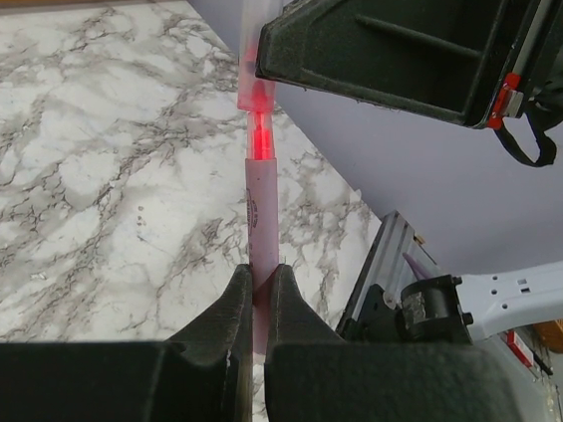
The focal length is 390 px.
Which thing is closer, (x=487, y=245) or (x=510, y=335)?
(x=487, y=245)

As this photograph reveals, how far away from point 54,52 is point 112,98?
0.247ft

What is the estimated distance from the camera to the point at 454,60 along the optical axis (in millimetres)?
143

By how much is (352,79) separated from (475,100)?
0.049 m

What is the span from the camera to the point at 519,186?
66.1 cm

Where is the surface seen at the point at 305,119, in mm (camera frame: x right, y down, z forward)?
(44, -169, 732)

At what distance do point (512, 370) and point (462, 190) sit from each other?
0.396 m

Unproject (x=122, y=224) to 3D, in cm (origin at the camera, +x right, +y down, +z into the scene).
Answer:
(-15.9, 1.4, 39.1)

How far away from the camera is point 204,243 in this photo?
44.4 centimetres

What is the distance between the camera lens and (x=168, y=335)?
363 mm

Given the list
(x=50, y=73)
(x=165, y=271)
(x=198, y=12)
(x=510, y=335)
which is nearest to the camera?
(x=165, y=271)

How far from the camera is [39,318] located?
0.303 m

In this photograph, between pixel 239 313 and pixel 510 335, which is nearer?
pixel 239 313

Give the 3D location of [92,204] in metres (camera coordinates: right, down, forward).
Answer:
(-0.184, -0.006, 0.381)

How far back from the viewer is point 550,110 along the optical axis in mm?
224

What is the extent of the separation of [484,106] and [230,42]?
64.9 centimetres

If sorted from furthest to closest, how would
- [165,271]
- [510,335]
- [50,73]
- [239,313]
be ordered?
[510,335] > [50,73] > [165,271] > [239,313]

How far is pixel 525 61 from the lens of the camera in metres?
0.140

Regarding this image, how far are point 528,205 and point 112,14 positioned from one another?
72.3 cm

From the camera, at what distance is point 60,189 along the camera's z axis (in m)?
0.368

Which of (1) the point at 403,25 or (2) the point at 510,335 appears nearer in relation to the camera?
(1) the point at 403,25

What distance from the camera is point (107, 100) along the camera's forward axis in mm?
458

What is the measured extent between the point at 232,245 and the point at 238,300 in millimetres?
366
